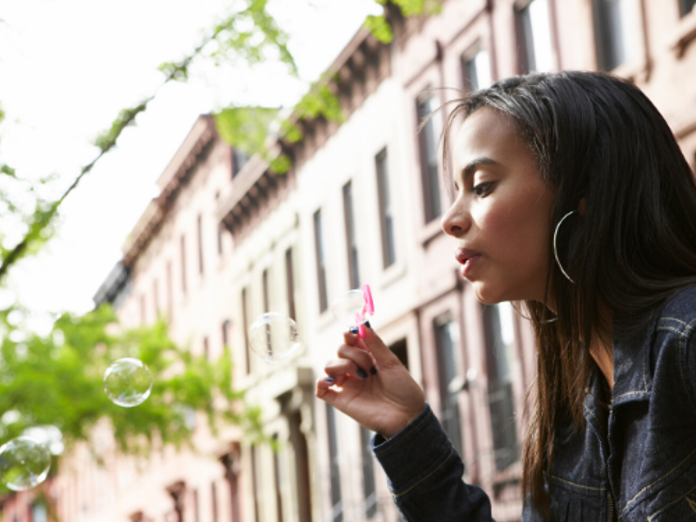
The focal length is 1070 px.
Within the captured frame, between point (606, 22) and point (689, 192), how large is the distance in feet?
42.3

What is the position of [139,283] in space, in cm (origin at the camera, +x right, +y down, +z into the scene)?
(-876, 94, 4538)

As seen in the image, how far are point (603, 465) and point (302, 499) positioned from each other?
24834 millimetres

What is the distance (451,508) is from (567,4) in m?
13.5

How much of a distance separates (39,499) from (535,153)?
77.9 feet

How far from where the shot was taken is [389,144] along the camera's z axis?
21.3 meters

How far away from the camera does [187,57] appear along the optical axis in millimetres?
16066

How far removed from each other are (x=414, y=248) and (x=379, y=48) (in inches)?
177

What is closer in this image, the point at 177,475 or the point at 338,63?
the point at 338,63

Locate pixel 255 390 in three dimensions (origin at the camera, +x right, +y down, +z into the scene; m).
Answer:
(-2.57, 3.59, 29.83)

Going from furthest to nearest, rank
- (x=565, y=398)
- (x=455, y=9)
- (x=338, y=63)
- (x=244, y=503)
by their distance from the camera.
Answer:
(x=244, y=503) → (x=338, y=63) → (x=455, y=9) → (x=565, y=398)

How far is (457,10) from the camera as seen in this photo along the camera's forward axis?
18.7m

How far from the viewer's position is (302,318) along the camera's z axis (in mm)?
26343

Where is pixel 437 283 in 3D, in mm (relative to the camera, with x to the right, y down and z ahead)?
(1597, 396, 19043)

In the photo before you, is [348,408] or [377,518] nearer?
[348,408]

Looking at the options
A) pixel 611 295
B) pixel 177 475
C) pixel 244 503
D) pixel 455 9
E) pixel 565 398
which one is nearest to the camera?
pixel 611 295

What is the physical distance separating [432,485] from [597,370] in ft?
1.65

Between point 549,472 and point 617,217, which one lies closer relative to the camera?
point 617,217

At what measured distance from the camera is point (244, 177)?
100 feet

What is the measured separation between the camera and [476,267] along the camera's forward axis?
7.98 feet

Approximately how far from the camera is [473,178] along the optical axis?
2.43 metres

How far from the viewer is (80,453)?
1796 inches

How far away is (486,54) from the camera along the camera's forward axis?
17.9m
